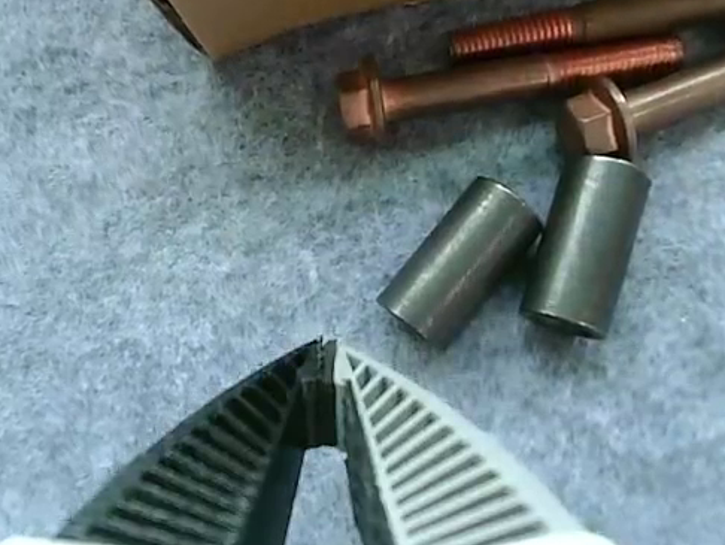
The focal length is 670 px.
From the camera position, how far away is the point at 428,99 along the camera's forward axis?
14.4 cm

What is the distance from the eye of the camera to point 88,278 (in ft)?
0.514

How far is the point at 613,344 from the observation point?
139mm

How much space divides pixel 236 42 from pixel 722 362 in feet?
0.409

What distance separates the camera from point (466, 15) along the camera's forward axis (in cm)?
15.6

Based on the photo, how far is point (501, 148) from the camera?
0.491 feet

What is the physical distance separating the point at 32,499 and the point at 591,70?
15.2 cm

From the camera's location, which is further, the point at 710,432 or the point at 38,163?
the point at 38,163

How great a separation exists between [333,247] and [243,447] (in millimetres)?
61

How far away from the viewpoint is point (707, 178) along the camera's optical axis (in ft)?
0.467

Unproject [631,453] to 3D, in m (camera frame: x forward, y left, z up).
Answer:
(0.135, -0.053, -0.036)

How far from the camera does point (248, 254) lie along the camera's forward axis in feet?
0.502

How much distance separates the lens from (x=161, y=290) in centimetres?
15.4

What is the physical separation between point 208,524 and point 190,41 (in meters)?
0.110

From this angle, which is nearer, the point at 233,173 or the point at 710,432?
the point at 710,432

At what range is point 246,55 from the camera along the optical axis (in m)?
0.162

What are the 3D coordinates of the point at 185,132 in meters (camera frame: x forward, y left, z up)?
(0.160, 0.042, 0.034)

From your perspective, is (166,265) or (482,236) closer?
(482,236)

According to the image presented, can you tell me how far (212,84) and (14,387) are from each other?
84 mm

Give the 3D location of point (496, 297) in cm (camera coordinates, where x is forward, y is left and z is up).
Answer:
(14.4, -2.9, -0.5)

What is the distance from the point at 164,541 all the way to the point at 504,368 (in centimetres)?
8.1
